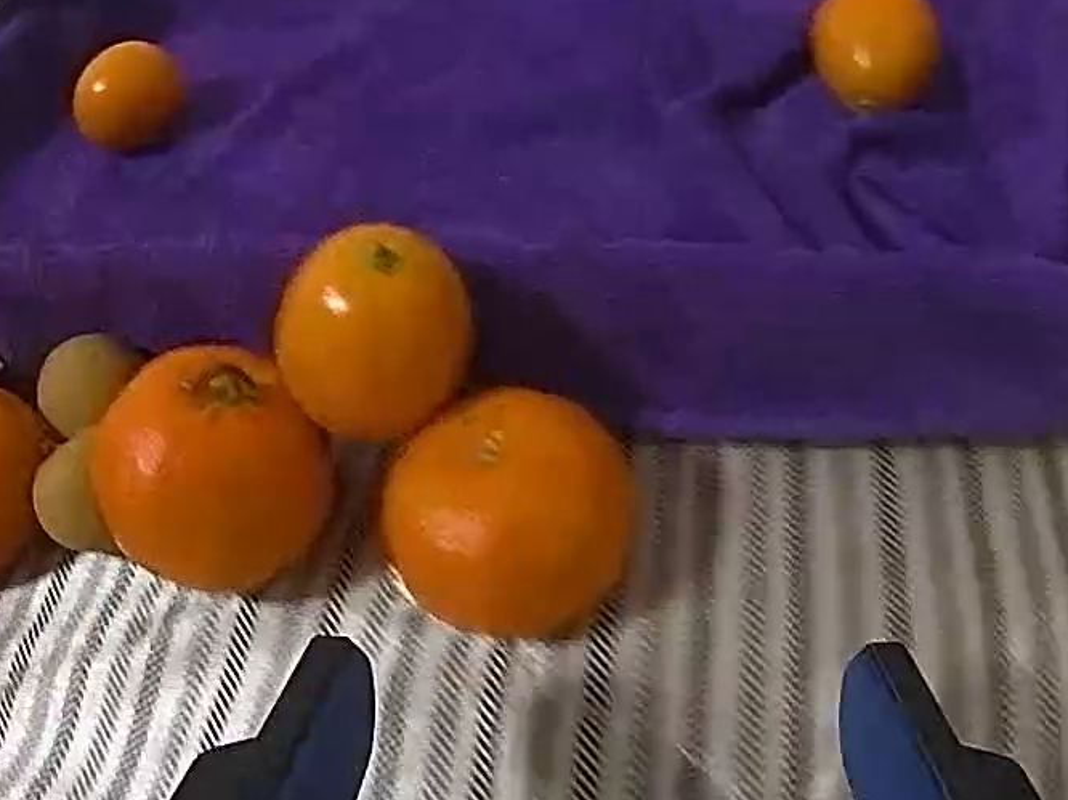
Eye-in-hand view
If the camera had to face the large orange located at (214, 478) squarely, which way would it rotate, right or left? left
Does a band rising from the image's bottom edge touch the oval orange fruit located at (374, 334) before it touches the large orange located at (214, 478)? no
